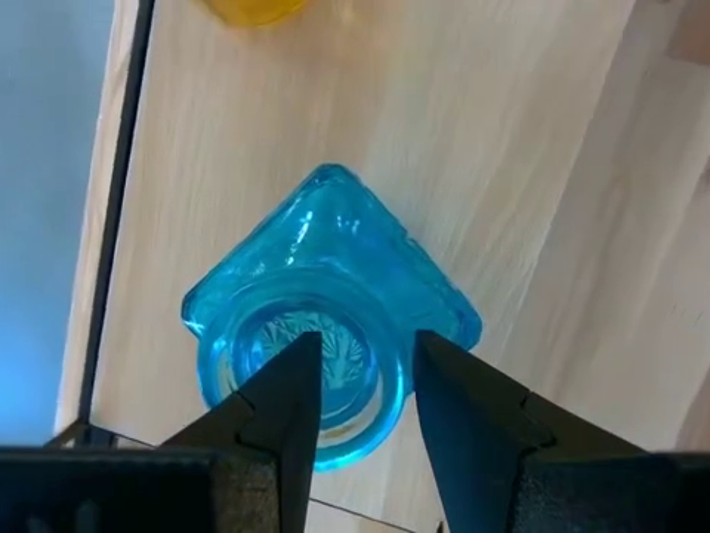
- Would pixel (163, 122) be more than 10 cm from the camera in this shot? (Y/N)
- Y
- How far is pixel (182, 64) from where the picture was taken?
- 21.1 cm
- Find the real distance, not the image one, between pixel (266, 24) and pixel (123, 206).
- 10.8 cm
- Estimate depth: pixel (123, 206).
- 22.6 cm
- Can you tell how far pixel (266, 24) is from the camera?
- 20.5 cm
